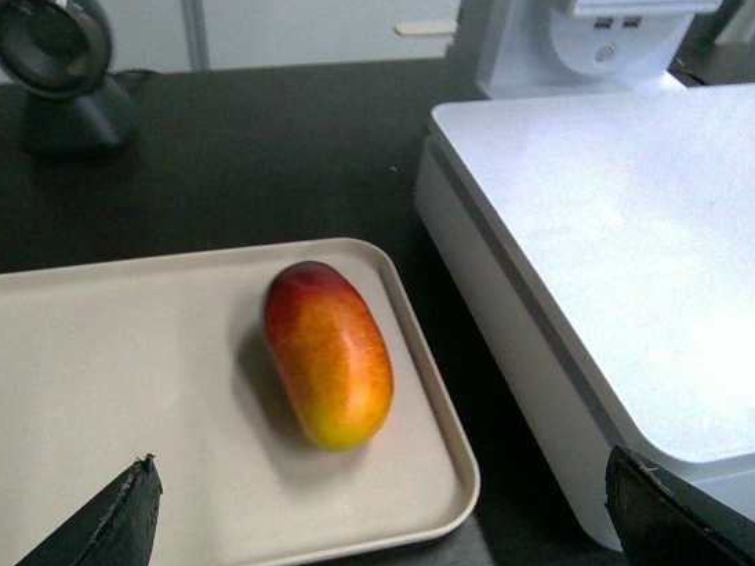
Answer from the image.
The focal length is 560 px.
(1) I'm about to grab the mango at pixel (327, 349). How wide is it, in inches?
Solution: 2.2 in
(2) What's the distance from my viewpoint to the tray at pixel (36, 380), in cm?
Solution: 31.8 cm
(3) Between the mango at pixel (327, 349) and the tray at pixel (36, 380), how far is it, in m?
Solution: 0.176 m
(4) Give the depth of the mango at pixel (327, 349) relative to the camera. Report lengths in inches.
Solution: 10.7 in
